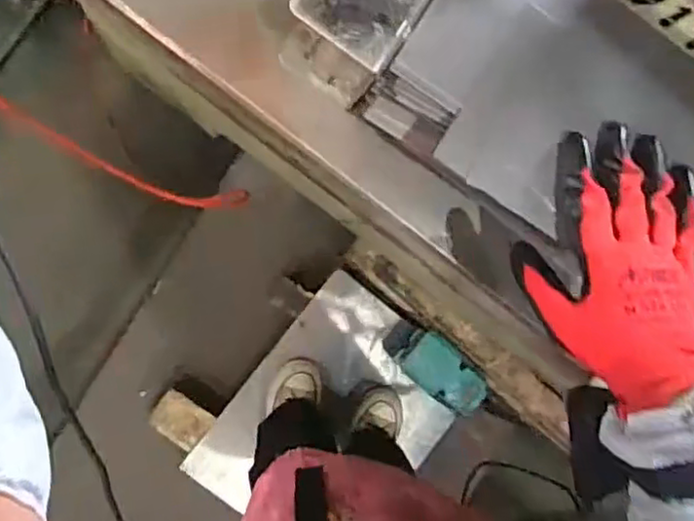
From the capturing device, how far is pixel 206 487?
133.9cm

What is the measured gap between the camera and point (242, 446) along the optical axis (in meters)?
1.362

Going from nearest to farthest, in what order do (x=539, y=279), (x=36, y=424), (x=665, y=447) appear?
(x=36, y=424)
(x=665, y=447)
(x=539, y=279)

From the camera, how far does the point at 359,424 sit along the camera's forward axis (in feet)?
4.542

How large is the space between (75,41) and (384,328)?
0.870 m

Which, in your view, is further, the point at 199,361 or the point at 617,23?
the point at 199,361

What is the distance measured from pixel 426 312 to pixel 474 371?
164 millimetres

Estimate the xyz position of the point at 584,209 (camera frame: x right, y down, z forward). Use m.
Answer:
(0.149, -0.032, 0.422)

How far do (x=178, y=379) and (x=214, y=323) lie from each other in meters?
0.132

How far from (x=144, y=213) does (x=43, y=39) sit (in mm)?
426

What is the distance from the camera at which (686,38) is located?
0.467 m

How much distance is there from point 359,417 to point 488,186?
1.014 m

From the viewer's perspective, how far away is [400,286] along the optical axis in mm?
1369

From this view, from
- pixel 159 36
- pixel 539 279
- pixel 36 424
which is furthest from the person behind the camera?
pixel 159 36

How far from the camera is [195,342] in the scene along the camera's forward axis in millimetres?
1390

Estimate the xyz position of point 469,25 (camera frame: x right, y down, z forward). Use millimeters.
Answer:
(78, -150, 429)

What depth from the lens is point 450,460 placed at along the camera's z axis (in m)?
1.555

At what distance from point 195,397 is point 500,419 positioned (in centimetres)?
65.3

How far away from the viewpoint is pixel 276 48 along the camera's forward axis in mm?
535

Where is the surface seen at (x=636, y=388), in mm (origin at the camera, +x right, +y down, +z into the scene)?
(168, 74, 393)

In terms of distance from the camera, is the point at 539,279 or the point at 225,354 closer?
the point at 539,279

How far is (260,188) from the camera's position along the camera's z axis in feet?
4.461

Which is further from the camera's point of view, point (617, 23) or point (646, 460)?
point (617, 23)
